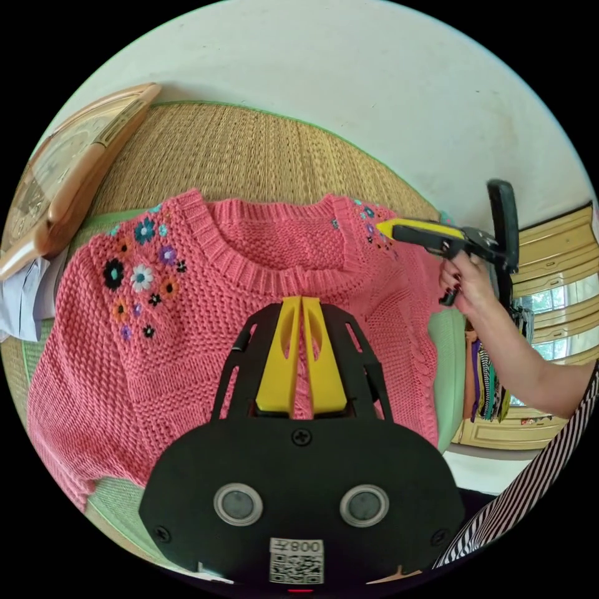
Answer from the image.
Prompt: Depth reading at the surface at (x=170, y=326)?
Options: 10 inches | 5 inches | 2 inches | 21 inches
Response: 5 inches

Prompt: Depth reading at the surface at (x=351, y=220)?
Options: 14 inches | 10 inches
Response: 10 inches

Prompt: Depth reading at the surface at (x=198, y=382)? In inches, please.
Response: 5 inches

